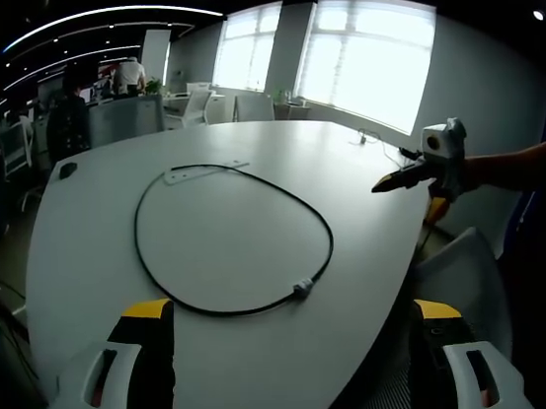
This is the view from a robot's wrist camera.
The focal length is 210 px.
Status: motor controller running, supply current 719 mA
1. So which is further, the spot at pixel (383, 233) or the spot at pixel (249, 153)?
spot at pixel (249, 153)
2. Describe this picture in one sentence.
A black cable lies in a loop on a white table in an office, with gripper fingers at the bottom edge and an arm reaching in from the right.
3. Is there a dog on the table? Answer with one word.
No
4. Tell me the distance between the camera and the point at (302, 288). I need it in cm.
28.8
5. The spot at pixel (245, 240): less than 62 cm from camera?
yes
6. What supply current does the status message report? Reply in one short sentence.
The supply current is 719 mA.
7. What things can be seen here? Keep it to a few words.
Table, black cable, gripper fingers, chairs, windows, an arm
